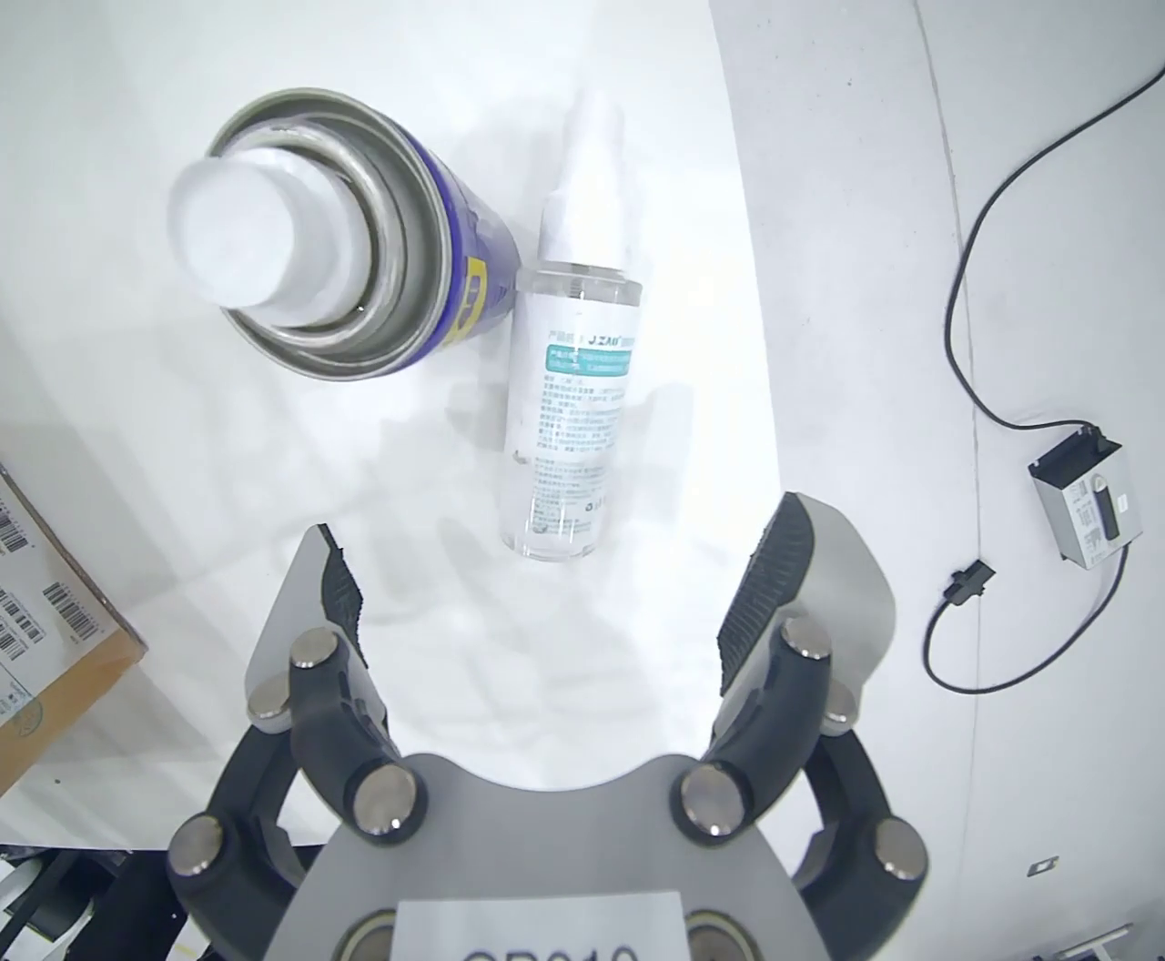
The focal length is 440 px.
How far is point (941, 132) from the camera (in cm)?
56.1
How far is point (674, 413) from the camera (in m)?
0.173
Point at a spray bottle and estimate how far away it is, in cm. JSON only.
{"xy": [576, 308], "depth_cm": 13.1}
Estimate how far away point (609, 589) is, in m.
0.209
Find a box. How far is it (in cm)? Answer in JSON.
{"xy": [91, 649], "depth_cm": 20.2}
